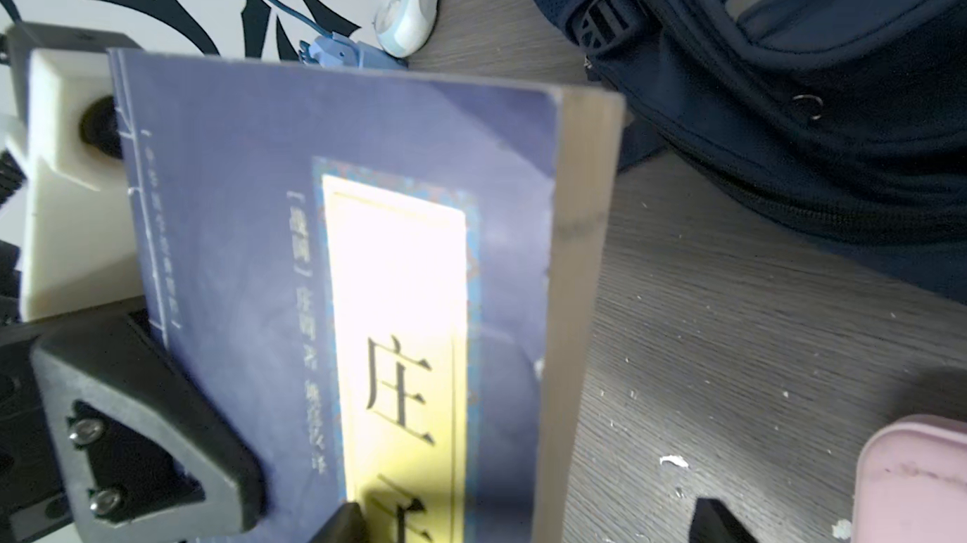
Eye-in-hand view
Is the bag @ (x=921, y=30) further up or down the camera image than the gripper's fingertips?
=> The bag @ (x=921, y=30) is further up in the camera image.
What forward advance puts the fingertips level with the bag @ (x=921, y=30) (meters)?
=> Something like 0.086 m.
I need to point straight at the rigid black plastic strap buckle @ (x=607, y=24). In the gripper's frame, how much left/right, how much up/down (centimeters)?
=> The gripper should go 4.1 cm right and 7.6 cm up.
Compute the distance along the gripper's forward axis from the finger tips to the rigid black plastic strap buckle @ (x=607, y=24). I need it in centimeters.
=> About 21.4 cm, forward only.
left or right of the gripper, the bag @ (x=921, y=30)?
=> The bag @ (x=921, y=30)? right.
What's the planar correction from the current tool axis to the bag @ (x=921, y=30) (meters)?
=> To center the bag @ (x=921, y=30) on the tool axis, the gripper moves 0.113 m right and 0.080 m up.
